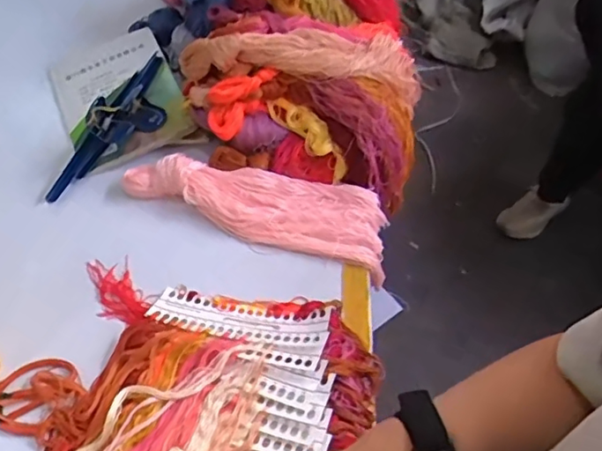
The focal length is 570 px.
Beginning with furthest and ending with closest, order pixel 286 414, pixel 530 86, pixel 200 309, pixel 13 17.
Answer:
1. pixel 530 86
2. pixel 13 17
3. pixel 200 309
4. pixel 286 414

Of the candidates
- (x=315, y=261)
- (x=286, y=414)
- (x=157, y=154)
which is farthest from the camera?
(x=157, y=154)

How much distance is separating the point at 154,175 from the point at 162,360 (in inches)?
12.65

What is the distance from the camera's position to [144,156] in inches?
39.77

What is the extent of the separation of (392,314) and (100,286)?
3.188ft

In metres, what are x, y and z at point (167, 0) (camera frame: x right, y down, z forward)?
(-0.308, -0.520, 1.326)

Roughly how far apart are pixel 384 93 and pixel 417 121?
4.848 ft

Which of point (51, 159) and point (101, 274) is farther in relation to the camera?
point (51, 159)

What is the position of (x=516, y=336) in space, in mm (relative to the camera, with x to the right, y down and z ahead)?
(760, 392, 2018)

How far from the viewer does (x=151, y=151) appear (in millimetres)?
1018

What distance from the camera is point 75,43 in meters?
1.408

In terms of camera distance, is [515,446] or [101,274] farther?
[101,274]

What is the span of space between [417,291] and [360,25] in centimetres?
92.3

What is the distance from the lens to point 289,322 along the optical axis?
2.639 feet

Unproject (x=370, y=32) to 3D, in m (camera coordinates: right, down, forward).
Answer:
(0.136, -0.378, 1.121)

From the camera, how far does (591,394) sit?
1.218 ft

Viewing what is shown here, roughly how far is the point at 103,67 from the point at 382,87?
53.8 centimetres

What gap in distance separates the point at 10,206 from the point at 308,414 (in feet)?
2.001

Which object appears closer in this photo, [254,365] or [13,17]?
[254,365]

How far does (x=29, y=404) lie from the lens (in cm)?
73.1

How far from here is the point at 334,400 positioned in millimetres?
716

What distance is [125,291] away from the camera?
849mm

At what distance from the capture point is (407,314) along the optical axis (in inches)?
66.76
